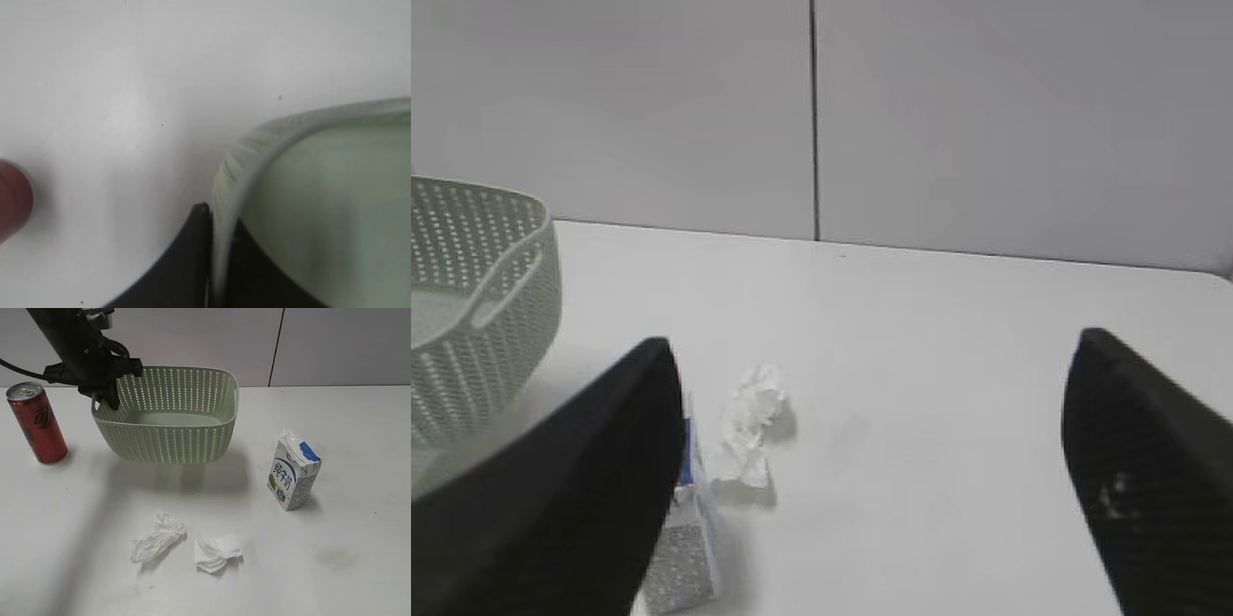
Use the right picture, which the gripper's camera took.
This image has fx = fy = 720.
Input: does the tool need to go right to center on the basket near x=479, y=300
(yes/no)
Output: No
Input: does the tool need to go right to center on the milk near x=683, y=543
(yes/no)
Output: No
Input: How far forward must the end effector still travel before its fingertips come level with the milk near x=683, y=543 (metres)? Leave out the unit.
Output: 0.165
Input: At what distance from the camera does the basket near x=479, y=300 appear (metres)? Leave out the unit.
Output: 0.356
